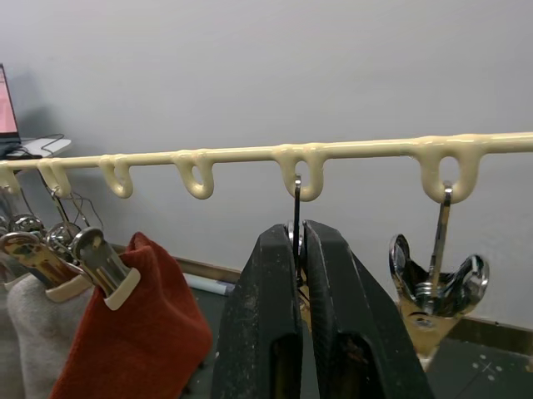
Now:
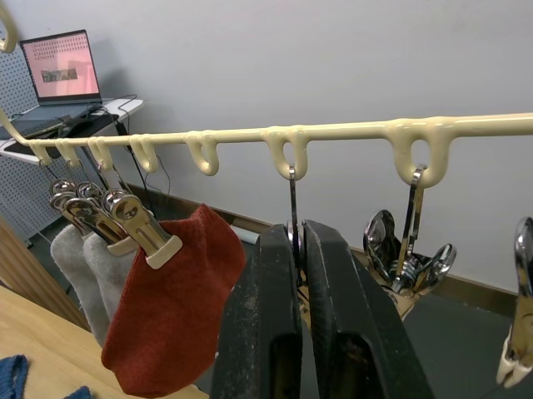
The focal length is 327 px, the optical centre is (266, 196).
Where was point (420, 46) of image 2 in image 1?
[350, 88]
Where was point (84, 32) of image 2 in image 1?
[1, 67]
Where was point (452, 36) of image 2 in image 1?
[377, 80]
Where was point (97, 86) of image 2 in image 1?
[15, 124]
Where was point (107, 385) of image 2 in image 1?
out of view
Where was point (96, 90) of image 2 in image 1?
[13, 128]
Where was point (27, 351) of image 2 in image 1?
out of view
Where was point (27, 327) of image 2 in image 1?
out of view
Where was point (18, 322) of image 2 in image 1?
out of view
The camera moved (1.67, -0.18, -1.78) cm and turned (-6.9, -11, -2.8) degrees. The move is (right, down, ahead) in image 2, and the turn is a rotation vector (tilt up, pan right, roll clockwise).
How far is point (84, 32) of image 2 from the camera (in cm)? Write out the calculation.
Same point in image 1: (1, 67)
Lens distortion: small
With the camera's turn undone = (1, 67) rotated by (6.9, 11, 2.8) degrees = (88, 28)
Shift in x = 88 − 84 = 4 px, too small to triangulate
Depth by eye ≈ 104.2 cm
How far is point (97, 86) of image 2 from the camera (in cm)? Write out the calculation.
Same point in image 1: (15, 124)
Lens distortion: too large to triangulate
Depth by eye ≈ 106.6 cm
